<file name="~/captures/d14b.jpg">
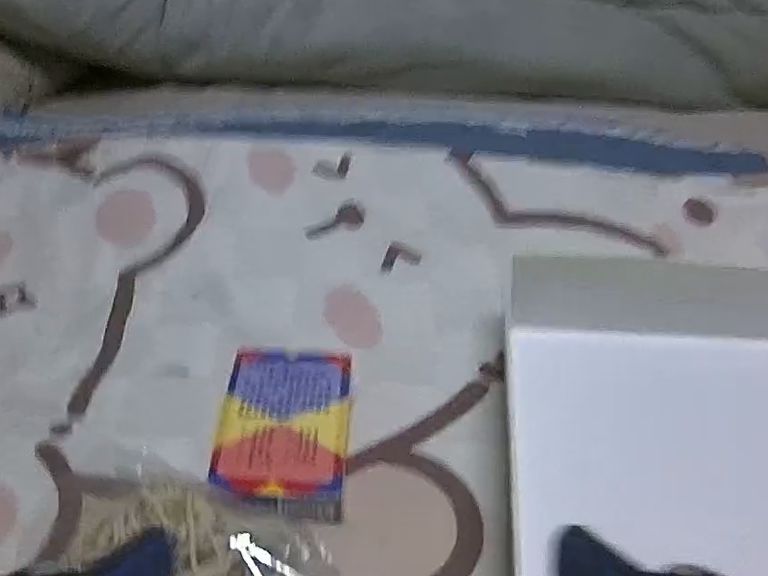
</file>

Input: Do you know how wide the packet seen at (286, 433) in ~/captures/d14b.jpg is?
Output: Approx. 2.4 inches
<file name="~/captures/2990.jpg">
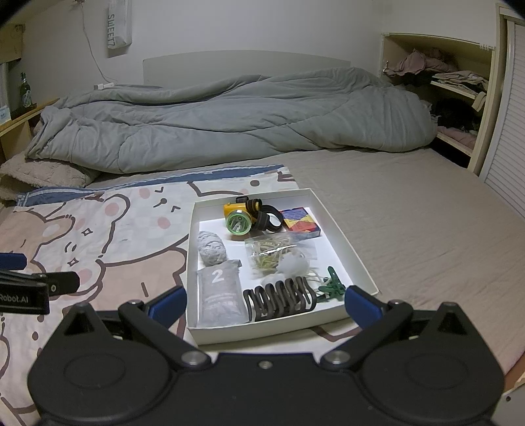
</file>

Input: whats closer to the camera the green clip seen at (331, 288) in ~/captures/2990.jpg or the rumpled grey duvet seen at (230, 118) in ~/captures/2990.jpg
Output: The green clip
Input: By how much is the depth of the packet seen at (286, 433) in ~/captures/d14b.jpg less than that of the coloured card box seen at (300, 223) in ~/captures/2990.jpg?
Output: 7.7 inches
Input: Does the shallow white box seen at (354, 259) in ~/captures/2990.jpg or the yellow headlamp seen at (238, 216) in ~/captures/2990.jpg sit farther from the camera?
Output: The yellow headlamp
